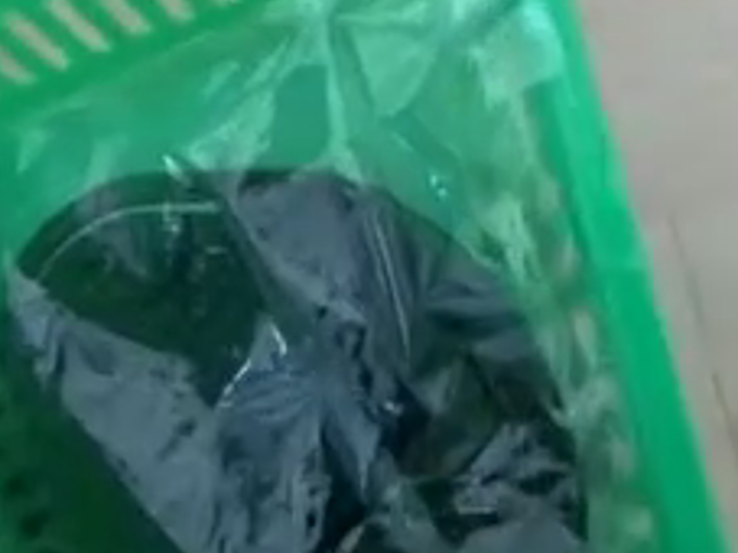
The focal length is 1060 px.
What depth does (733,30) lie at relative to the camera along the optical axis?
16.1 centimetres

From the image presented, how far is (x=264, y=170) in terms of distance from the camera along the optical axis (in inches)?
6.12

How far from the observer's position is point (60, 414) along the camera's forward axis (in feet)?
0.525

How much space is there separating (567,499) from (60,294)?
0.082 metres

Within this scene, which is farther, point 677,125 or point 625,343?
point 677,125

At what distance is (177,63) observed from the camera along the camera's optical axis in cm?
16.7

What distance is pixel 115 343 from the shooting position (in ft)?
0.521

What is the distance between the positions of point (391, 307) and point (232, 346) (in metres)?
0.024

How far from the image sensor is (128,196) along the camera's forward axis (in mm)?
161

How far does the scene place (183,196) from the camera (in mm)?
158

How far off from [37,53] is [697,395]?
0.366 feet

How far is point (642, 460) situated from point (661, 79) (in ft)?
0.242

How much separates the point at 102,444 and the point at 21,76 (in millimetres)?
60

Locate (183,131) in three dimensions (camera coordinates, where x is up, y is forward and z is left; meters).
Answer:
(0.022, 0.163, 0.029)

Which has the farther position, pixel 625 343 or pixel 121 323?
pixel 121 323

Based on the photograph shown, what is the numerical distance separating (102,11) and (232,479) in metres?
0.073

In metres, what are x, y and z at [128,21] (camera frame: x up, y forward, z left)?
(0.039, 0.163, 0.037)

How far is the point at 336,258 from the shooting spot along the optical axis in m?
0.150

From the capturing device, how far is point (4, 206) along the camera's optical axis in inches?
6.76

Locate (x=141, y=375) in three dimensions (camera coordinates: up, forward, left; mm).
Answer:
(-15, 157, 35)
